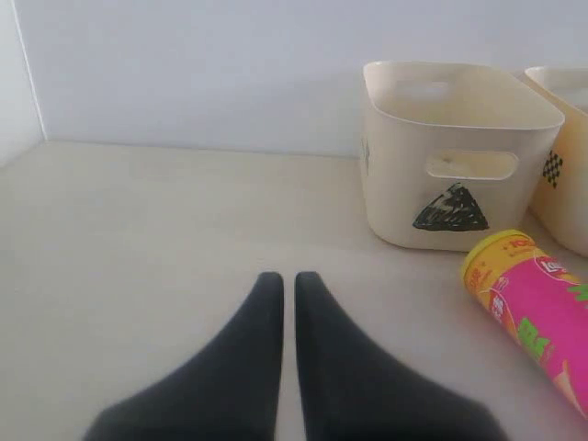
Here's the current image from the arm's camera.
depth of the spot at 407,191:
451 mm.
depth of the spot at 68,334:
374 mm.
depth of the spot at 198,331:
380 mm.
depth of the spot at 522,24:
575 mm.
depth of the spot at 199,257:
468 mm.
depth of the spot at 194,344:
368 mm.
